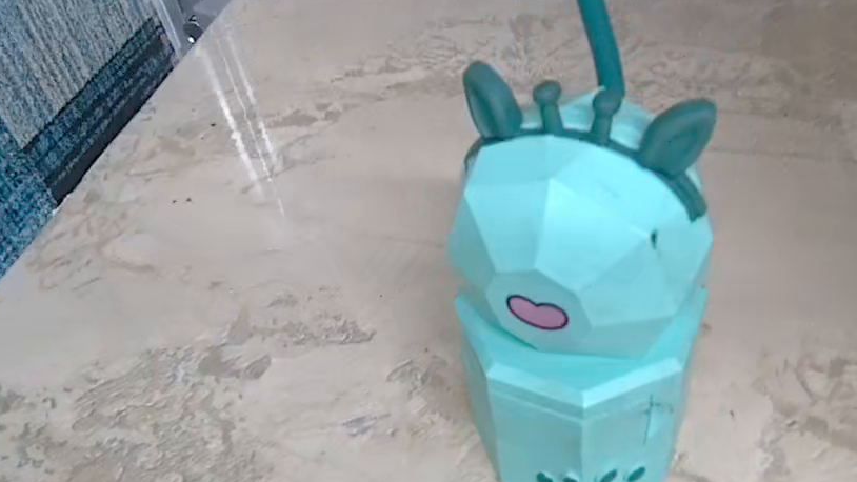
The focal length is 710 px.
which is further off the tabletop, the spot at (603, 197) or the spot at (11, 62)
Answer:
the spot at (603, 197)
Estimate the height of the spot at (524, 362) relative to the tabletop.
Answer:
5.6 cm
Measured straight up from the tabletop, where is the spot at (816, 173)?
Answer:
0.0 cm
